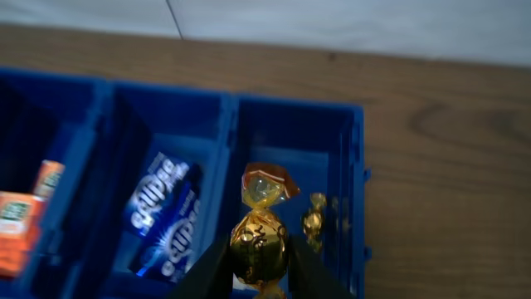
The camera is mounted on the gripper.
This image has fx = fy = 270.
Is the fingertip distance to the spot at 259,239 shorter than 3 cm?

yes

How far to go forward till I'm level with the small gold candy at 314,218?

roughly 10.8 cm

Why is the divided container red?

It's blue, not red.

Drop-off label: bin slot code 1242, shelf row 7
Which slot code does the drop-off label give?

Slot code 1242

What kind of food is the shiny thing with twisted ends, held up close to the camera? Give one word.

Candy

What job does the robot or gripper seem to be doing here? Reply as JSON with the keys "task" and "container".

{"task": "sorting wrapped sweets", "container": "blue divided bin"}

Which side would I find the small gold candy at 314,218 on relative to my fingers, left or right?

right

